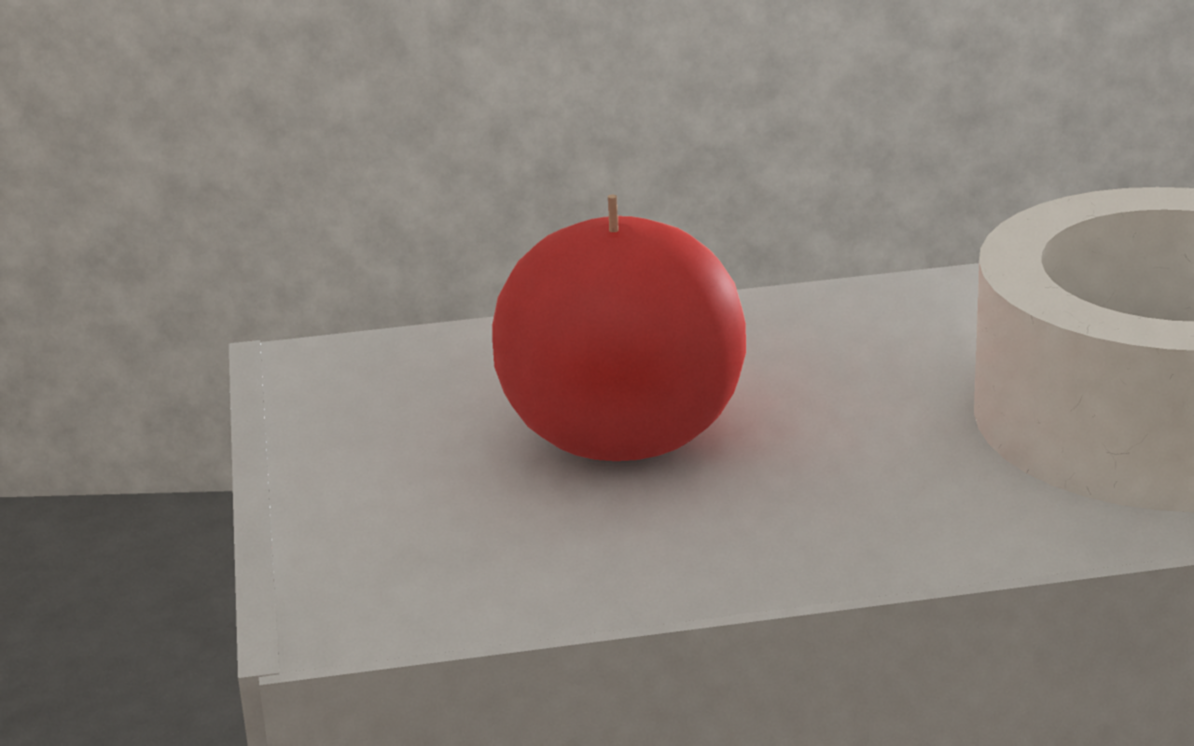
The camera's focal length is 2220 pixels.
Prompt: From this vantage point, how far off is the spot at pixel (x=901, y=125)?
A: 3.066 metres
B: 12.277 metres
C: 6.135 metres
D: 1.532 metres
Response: A

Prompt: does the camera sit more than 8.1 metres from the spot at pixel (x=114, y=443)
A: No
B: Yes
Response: A

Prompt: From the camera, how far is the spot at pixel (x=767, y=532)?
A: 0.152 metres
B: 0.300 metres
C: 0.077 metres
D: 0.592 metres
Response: D

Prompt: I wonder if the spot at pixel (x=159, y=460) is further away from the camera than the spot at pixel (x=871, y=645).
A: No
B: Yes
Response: B

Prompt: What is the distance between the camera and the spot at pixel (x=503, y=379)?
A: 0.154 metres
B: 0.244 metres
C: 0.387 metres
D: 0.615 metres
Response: D

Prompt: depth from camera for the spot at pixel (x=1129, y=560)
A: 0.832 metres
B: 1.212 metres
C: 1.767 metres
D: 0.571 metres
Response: D

